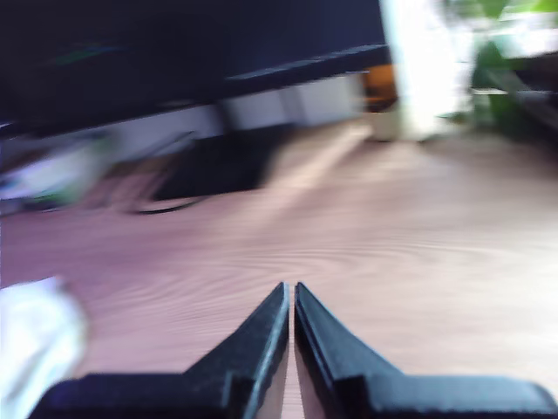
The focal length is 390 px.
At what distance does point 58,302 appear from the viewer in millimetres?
405

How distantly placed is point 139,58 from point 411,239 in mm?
371

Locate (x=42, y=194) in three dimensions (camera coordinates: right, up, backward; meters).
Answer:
(-0.374, 0.027, -0.612)

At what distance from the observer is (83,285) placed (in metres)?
0.436

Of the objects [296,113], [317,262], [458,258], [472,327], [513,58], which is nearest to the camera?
[472,327]

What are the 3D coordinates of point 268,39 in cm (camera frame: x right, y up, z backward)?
(-1.7, 18.6, -42.8)

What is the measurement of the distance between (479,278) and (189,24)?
0.381 m

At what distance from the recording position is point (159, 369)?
30.8 cm

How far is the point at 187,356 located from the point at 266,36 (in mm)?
329

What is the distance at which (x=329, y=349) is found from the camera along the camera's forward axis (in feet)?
0.286

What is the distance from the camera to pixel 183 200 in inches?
20.80

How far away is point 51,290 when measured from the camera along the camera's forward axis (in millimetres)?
438

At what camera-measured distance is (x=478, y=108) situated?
45.6 cm

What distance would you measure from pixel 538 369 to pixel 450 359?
0.154ft

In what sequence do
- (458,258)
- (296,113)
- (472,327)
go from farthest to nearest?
(296,113) > (458,258) > (472,327)

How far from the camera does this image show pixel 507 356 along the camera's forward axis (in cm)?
23.6

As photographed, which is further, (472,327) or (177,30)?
(177,30)

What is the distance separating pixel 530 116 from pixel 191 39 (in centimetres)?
37.4

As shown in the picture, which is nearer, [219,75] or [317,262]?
[317,262]

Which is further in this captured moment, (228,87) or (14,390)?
(228,87)

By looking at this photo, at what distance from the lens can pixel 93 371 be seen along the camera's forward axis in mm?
328

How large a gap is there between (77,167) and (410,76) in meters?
0.529

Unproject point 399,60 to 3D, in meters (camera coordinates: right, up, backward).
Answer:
(0.121, 0.159, -0.419)
